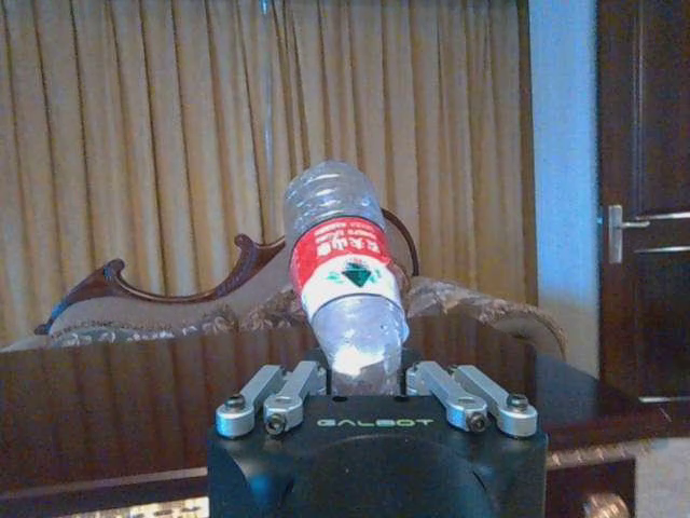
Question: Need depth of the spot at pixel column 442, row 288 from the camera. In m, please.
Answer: 1.61 m.

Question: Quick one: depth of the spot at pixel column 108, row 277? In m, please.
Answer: 1.83 m.

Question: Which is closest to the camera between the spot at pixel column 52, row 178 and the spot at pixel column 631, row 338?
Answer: The spot at pixel column 631, row 338.

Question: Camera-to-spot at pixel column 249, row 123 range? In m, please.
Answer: 2.36 m.

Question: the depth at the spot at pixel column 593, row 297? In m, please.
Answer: 1.83 m.

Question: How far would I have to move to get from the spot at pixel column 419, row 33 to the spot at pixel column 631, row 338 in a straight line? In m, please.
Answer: 1.98 m.

